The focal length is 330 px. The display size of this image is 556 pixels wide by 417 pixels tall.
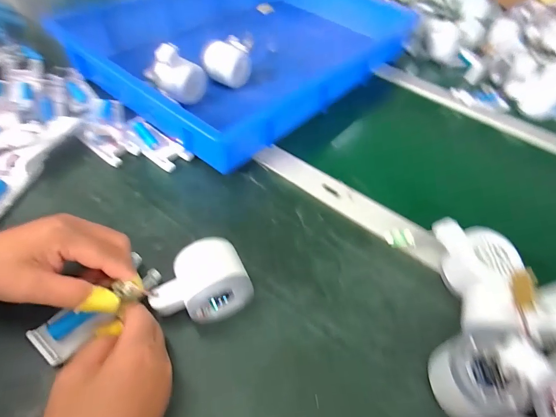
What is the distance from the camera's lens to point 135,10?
0.595 meters

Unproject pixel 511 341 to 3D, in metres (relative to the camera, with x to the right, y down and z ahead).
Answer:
(0.183, 0.104, 0.258)

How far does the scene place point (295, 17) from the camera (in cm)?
75.0

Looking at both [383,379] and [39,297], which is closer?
[39,297]

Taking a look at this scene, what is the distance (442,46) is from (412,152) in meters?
0.231

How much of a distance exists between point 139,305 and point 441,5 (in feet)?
3.267

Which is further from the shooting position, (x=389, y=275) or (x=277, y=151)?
(x=277, y=151)

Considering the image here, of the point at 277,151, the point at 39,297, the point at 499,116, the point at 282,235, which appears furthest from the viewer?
the point at 499,116

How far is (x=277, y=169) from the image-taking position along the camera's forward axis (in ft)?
1.460

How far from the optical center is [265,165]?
44.6 centimetres

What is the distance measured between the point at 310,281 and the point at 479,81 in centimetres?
55.5

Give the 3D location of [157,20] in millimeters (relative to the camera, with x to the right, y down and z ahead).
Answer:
(-221, -345, 619)

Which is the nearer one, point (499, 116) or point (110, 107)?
point (110, 107)

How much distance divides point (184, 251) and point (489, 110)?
1.826ft

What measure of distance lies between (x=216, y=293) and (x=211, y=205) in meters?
0.145

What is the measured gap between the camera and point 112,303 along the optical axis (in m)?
0.270

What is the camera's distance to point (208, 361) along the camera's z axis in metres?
0.292

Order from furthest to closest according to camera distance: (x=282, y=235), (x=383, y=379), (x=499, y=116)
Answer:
(x=499, y=116) > (x=282, y=235) > (x=383, y=379)

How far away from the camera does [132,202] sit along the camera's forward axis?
39.1cm

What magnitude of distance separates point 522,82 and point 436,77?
170 millimetres

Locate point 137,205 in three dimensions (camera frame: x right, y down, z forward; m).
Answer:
(-0.162, -0.003, 0.389)

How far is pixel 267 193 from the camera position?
0.415 metres

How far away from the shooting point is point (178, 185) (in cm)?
41.5
